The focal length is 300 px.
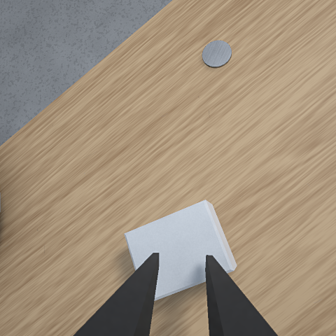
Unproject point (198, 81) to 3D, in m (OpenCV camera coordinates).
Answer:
(0.022, -0.063, 0.214)

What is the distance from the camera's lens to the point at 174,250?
0.533 feet

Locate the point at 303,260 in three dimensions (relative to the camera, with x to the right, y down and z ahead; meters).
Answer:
(0.079, 0.054, 0.171)

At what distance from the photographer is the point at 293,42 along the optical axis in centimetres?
20.0

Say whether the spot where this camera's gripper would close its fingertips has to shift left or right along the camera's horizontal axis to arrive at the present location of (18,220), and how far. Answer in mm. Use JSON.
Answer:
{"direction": "left", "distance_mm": 119}

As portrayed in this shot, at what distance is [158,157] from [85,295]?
0.104m

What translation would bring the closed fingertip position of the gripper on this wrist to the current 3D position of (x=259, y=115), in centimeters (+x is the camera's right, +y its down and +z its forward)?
(5.3, -8.2, 4.7)

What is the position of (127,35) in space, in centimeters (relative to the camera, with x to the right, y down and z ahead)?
(-3.2, -10.5, 24.0)

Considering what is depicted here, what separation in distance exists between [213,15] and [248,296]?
196mm

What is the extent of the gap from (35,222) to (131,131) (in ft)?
0.322

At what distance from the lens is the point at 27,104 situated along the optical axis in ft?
0.828

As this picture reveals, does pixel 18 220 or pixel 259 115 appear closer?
pixel 259 115

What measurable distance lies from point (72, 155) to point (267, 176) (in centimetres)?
14.1

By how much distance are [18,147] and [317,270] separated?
0.231 meters

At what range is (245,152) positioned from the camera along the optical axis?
19.3 cm

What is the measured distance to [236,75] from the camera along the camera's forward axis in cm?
20.6

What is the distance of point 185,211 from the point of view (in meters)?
0.166

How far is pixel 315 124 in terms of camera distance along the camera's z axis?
0.185 metres

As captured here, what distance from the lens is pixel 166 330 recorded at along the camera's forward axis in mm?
184

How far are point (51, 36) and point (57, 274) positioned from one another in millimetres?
193

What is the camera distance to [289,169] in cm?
18.3
